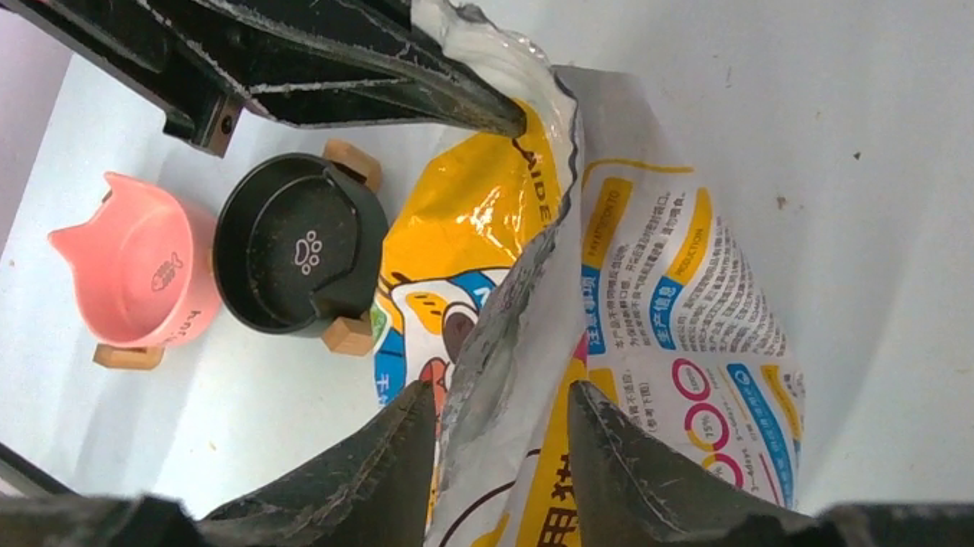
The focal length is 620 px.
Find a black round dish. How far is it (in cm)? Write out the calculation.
Location: (301, 232)
Endpoints: (282, 332), (315, 157)
Span in pixels = √((315 - 282)² + (332 - 157)²) = 178 px
Physical span ≈ 12.8 cm
Depth = focal length · physical span / span in pixels = 620 · 12.8 / 178 = 44.6 cm
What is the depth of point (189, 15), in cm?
15.3
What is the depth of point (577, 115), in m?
0.169
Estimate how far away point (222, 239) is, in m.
0.458
